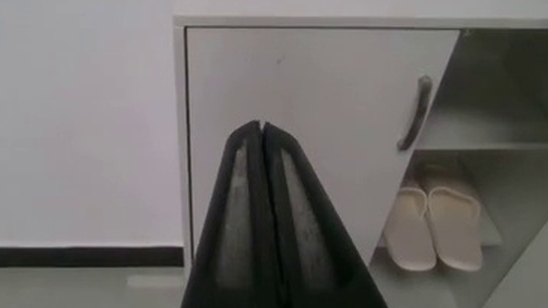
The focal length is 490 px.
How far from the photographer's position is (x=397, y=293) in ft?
3.084

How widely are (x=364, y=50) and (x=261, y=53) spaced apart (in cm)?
9.0

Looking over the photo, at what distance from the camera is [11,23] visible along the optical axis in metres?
0.662

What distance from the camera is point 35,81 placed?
728 mm

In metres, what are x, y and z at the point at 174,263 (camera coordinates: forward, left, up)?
(1.061, 0.221, -0.242)

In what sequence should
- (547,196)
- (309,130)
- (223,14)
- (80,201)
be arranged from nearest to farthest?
(223,14)
(309,130)
(547,196)
(80,201)

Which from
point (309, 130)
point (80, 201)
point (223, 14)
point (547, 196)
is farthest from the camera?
point (80, 201)

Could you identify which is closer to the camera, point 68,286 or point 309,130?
point 309,130

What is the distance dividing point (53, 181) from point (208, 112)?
55.0 cm

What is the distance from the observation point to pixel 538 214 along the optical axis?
0.715 metres

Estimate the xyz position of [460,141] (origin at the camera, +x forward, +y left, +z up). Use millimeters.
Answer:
(644, -229, 15)

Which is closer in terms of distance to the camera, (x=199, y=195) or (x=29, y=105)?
(x=199, y=195)

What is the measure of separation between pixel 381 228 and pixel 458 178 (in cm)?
29.7

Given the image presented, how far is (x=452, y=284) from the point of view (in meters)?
0.953

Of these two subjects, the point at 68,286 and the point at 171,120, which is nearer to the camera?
the point at 171,120

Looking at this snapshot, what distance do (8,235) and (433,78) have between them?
88.3cm

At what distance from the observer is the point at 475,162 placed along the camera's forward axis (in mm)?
883

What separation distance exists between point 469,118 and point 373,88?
267mm

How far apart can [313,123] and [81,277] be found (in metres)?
0.768

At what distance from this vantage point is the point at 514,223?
769 mm

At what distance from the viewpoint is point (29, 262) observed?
1.013 m

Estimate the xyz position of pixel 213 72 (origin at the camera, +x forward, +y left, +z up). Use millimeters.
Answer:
(429, 54, 71)

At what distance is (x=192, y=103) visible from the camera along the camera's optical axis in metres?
0.447
